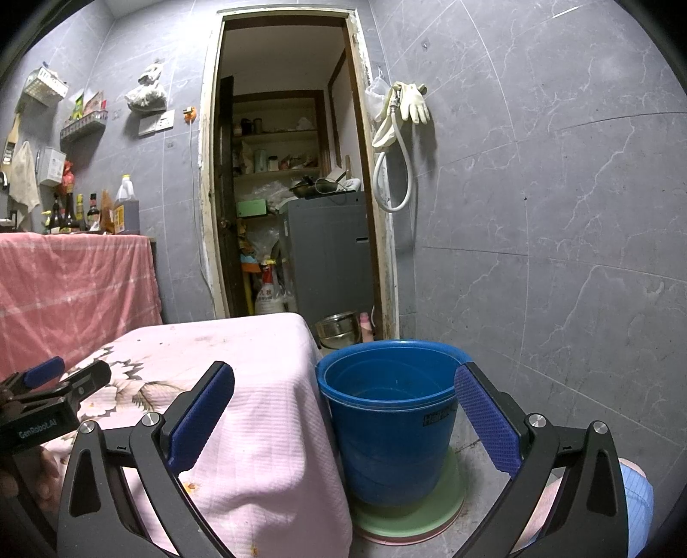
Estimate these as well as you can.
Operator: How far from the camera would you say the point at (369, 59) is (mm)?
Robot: 922 mm.
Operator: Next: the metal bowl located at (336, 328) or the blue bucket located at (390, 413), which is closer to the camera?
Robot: The blue bucket.
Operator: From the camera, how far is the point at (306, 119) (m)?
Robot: 2.060 m.
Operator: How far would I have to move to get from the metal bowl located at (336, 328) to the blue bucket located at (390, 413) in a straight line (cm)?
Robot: 94.3 cm.
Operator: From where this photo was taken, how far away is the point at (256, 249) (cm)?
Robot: 209.9 cm.
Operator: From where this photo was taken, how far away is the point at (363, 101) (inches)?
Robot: 38.8 in.
